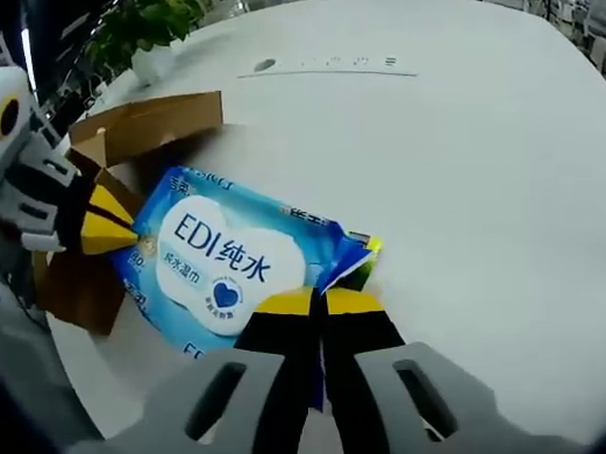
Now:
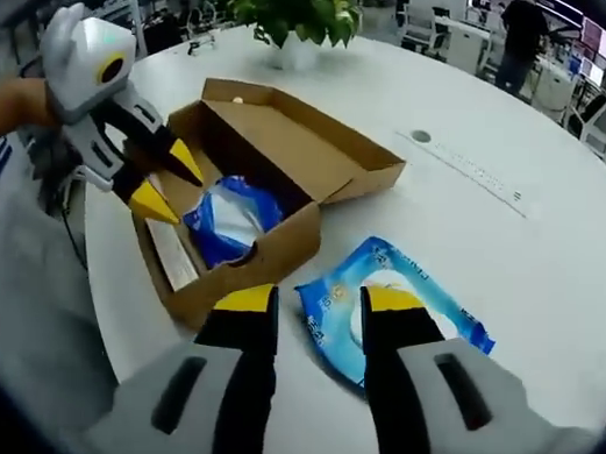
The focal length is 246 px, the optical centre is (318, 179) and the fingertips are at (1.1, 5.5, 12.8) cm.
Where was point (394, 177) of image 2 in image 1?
[218, 112]
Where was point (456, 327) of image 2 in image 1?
[294, 239]
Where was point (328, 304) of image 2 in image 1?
[141, 262]
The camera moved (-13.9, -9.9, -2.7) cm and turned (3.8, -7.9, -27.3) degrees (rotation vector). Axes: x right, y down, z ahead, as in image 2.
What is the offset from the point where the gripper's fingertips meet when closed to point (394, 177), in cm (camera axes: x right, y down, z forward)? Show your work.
In image 1: (218, 112)
Lens distortion: too large to triangulate
Estimated depth ≈ 30.1 cm
Right of the camera ≈ 9.7 cm
Down from the camera ≈ -0.3 cm
Offset = (right, down, depth) − fingertips = (9.7, -0.3, 30.1) − (1.1, 5.5, 12.8) = (8.6, -5.8, 17.3) cm
Between the fingers? no
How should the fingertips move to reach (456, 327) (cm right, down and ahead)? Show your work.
In image 1: (294, 239)
Lens distortion: too large to triangulate
Estimated depth ≈ 16.4 cm
Right of the camera ≈ 12.3 cm
Down from the camera ≈ 13.2 cm
Offset = (right, down, depth) − fingertips = (12.3, 13.2, 16.4) − (1.1, 5.5, 12.8) = (11.2, 7.7, 3.6) cm
Between the fingers? no
